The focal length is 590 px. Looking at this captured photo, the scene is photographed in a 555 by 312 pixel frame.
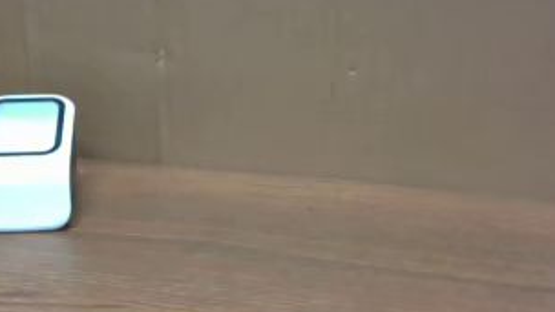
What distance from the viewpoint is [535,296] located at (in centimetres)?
46.1

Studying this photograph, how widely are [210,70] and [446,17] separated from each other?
225mm

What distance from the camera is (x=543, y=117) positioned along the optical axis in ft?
1.962

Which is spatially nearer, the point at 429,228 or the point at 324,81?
the point at 429,228

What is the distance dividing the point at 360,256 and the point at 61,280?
241 millimetres

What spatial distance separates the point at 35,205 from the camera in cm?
48.0

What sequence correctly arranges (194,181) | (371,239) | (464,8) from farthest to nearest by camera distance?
(194,181), (464,8), (371,239)

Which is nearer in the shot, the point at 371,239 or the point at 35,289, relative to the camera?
the point at 35,289

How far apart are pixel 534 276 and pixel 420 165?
0.169 metres

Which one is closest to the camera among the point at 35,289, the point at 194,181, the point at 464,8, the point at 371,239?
the point at 35,289

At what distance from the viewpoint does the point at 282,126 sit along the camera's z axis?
0.620 meters

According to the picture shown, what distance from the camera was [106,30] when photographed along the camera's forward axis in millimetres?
598

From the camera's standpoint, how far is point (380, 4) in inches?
22.49

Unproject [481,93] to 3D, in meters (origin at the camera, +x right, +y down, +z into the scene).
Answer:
(0.189, -0.057, 0.594)

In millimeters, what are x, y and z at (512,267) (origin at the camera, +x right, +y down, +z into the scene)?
(185, 90, 498)

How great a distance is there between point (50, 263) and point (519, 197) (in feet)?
1.491

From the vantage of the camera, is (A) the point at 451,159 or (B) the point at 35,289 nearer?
(B) the point at 35,289

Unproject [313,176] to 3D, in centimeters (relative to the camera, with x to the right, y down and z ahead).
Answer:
(3.5, 2.2, 63.7)

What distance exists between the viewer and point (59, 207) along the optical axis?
486mm

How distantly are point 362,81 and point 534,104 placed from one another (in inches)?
6.24

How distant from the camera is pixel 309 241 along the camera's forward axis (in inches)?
20.21

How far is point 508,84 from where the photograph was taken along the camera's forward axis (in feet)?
1.934

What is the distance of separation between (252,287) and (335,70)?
0.817 ft
